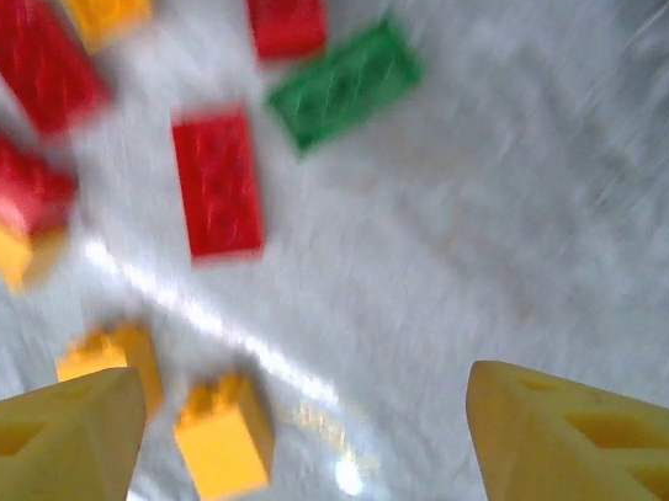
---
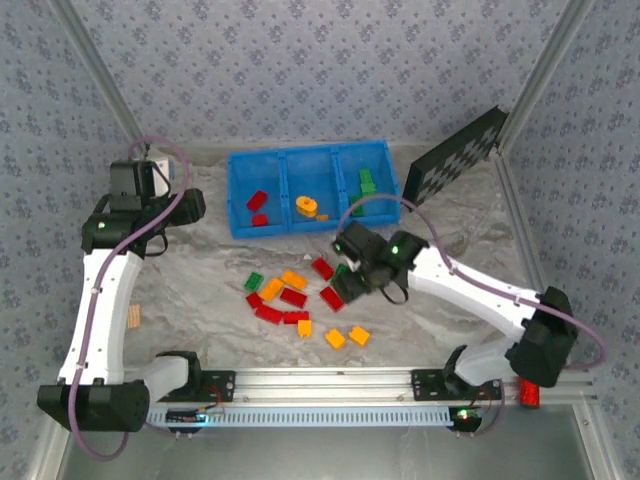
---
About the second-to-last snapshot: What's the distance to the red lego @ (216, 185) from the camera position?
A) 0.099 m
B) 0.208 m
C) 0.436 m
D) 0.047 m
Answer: B) 0.208 m
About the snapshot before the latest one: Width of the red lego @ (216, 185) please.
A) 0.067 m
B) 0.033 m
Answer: B) 0.033 m
